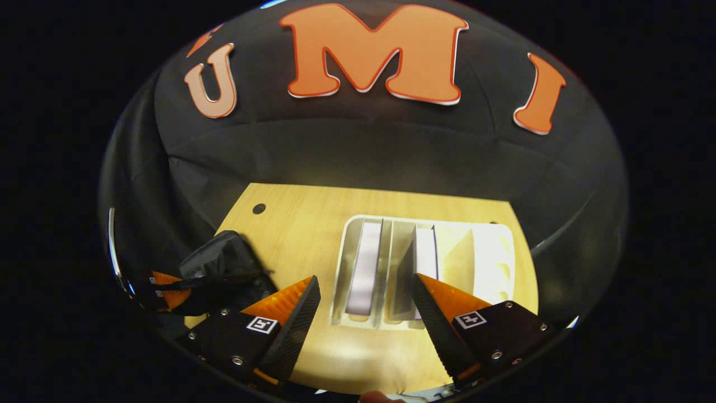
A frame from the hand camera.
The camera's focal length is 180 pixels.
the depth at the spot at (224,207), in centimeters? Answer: 68.3 cm.
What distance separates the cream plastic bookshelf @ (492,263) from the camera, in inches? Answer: 10.2 in.
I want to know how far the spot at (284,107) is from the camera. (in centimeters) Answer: 35.3 cm.
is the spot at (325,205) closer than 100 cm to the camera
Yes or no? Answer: Yes.
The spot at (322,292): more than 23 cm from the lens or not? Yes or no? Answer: Yes.
